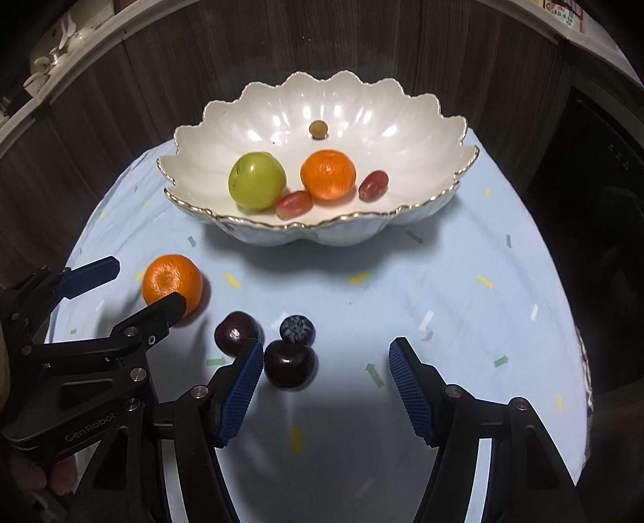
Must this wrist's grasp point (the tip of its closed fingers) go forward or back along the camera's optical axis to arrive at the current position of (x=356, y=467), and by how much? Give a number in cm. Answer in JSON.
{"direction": "back", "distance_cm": 2.0}

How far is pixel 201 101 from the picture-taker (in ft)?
1.257

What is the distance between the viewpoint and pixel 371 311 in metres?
0.159

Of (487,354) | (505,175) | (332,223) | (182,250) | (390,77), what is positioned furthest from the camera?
(505,175)

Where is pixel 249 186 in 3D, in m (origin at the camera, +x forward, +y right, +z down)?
(0.172, -0.057, -0.068)

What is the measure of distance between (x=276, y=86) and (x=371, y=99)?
12.3cm

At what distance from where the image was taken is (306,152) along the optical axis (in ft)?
0.808

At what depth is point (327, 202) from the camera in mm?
198

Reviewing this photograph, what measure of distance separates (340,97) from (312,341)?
293 mm

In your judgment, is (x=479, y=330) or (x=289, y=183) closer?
(x=479, y=330)

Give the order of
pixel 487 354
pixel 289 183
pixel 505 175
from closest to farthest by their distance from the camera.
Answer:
pixel 487 354 < pixel 289 183 < pixel 505 175

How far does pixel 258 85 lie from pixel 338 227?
0.884 ft

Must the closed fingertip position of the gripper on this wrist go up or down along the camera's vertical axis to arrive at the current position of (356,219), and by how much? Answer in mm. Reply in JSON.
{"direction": "up", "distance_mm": 63}

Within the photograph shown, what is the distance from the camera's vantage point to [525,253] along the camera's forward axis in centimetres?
16.6

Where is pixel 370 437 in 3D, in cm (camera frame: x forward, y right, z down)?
(11.9, 2.5, 9.1)

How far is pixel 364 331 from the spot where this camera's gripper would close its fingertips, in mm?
33

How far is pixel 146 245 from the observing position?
7.85 inches

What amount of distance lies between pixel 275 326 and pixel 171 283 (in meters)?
0.077

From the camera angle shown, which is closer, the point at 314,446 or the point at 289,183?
the point at 314,446

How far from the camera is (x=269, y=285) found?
17.4 cm

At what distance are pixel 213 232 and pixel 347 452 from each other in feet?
0.655

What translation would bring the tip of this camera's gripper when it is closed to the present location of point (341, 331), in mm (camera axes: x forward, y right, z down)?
(25, 9, -2)

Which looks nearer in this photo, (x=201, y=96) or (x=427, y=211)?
(x=427, y=211)

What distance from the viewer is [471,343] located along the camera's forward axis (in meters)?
0.140

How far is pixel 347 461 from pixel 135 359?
12.1cm

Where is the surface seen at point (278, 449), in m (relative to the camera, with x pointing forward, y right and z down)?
(0.117, -0.027, 0.100)

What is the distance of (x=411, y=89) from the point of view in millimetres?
379
